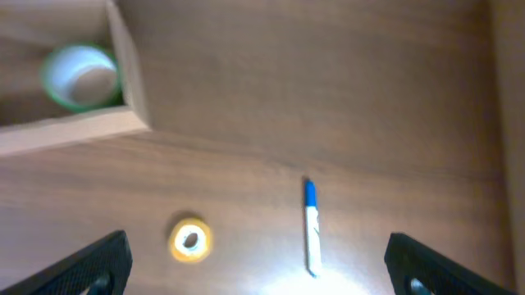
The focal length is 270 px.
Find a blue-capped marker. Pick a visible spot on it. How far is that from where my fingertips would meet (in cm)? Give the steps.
Where the fingertips would meet: pixel (259, 244), depth: about 9.5 cm
Blue-capped marker: pixel (310, 197), depth: about 41.2 cm
Ahead = object depth - fingertip depth = 41.2 - 9.5 = 31.7 cm
Right of the fingertips: about 7.8 cm
Down from the fingertips: about 4.5 cm
Total distance = sqrt(ahead^2 + right^2 + down^2) = sqrt(31.7^2 + 7.8^2 + 4.5^2) = 33.0 cm
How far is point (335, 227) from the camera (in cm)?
42.1
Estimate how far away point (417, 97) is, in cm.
50.0
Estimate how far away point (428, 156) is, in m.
0.481
